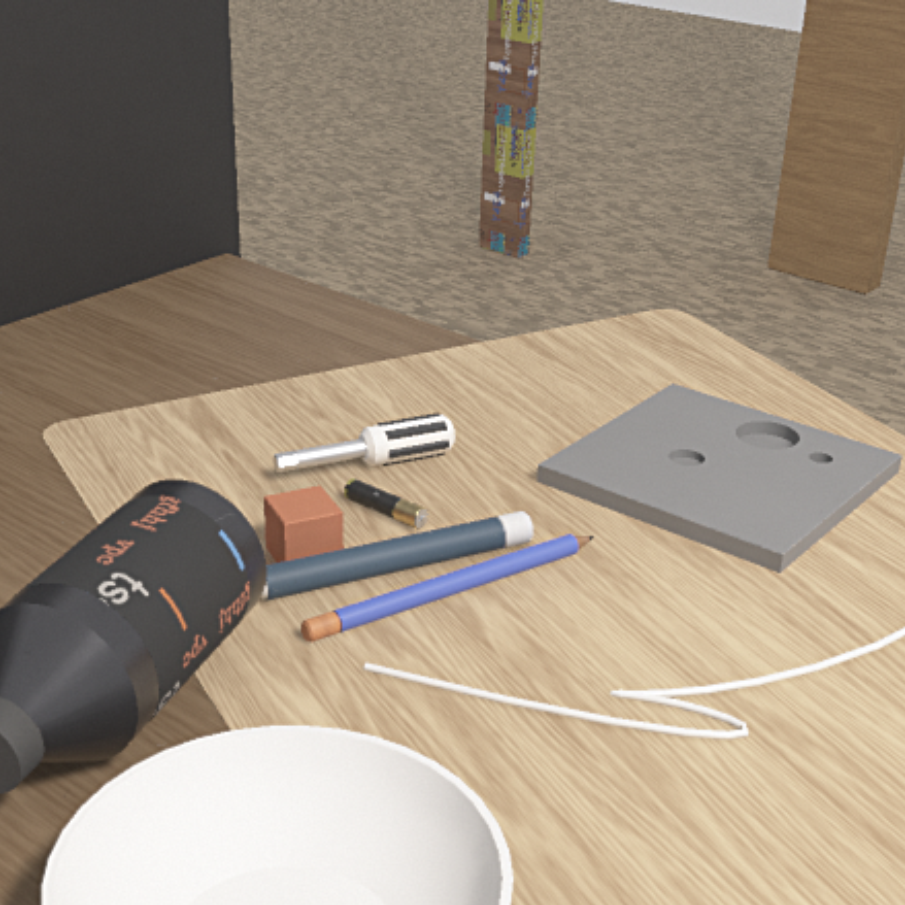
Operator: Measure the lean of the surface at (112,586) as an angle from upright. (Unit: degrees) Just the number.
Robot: 69
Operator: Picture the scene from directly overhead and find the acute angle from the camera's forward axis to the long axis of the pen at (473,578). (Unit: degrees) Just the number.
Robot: 55
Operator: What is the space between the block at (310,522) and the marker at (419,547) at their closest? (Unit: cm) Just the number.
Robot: 0.5
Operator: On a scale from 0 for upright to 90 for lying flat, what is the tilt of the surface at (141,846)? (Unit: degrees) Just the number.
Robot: 40
